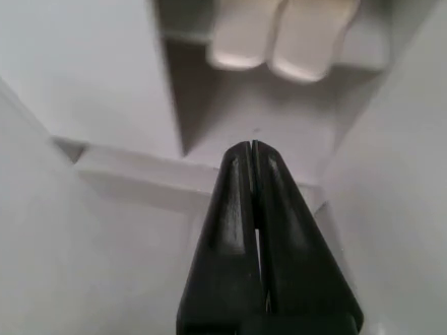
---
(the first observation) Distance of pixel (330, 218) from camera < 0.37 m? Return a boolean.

False

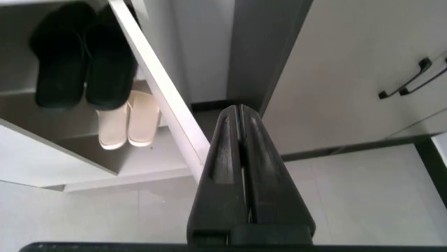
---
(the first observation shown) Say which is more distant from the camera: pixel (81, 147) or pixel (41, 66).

Pixel (81, 147)

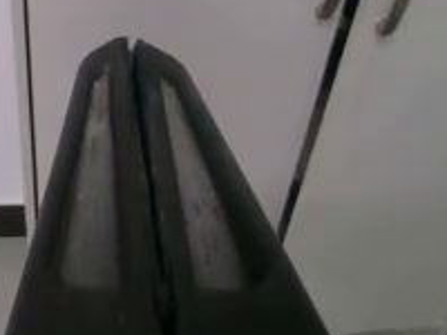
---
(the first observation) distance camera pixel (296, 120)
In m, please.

~0.678 m

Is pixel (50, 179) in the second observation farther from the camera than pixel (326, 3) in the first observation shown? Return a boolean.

True

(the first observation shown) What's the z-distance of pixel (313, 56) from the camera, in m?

~0.431 m

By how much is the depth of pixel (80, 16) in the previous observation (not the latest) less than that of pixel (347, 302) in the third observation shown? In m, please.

0.462 m

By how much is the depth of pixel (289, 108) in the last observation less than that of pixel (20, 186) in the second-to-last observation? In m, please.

0.256 m

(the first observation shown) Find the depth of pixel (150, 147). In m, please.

~0.687 m

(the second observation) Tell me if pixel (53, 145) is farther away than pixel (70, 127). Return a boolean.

False

